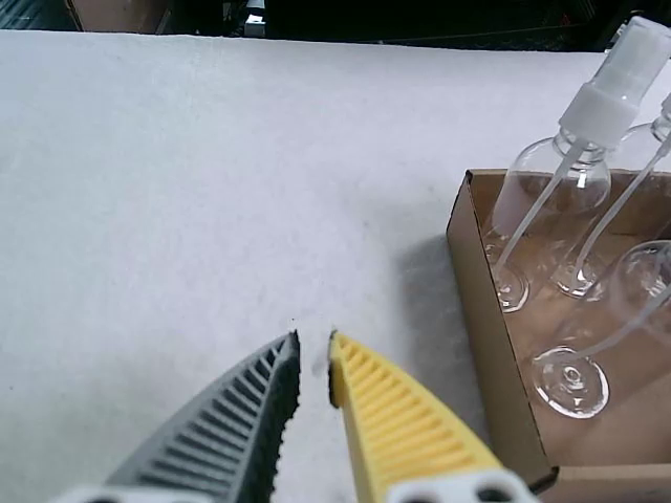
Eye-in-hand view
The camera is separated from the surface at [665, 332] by 186 millimeters.
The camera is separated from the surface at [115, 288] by 265 millimeters.
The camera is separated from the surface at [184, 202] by 306 millimeters.
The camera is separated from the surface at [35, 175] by 313 millimeters.
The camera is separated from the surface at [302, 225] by 300 millimeters.
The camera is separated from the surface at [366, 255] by 288 millimeters.
